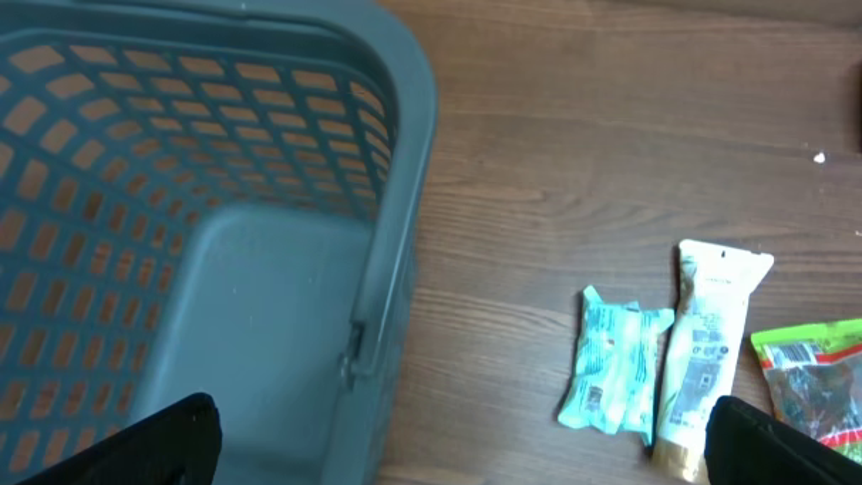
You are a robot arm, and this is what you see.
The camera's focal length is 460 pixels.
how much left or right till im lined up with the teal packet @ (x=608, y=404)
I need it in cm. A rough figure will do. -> Right by 13 cm.
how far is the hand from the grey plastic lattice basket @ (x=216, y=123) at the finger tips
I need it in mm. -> Approx. 312 mm.
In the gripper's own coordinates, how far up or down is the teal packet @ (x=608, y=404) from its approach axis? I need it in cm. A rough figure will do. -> Down by 22 cm.
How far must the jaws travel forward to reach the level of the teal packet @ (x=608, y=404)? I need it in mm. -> Approx. 231 mm.
